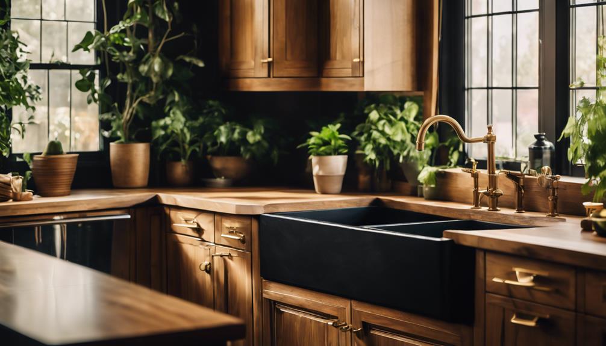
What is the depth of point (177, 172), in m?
4.398
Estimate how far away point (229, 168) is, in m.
4.395
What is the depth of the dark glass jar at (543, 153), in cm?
329.1
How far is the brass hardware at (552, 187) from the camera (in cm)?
304.9
